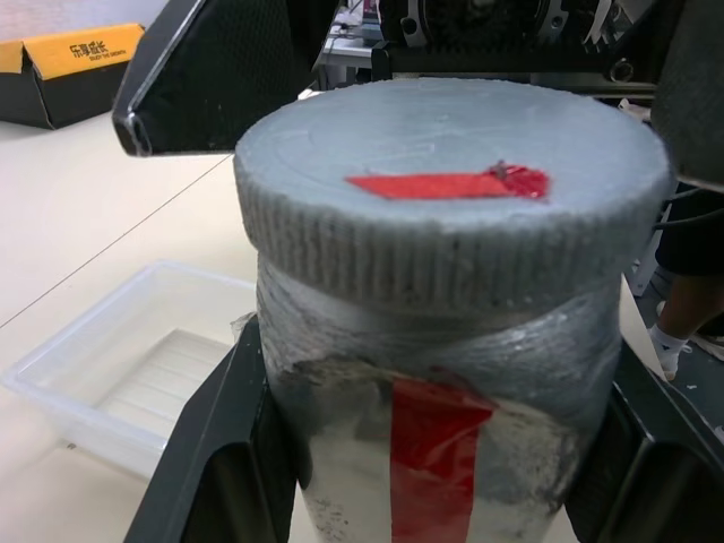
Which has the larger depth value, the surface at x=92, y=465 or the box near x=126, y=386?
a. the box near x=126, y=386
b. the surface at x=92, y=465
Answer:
a. the box near x=126, y=386
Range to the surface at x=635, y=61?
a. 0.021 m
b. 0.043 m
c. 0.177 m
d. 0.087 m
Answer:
d. 0.087 m
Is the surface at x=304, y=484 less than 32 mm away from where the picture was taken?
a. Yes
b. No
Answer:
b. No
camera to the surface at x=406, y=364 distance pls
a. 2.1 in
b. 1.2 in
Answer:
a. 2.1 in
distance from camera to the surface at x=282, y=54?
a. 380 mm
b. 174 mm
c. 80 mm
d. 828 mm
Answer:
c. 80 mm
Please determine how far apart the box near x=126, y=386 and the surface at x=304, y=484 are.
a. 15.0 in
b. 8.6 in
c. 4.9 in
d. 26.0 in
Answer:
b. 8.6 in
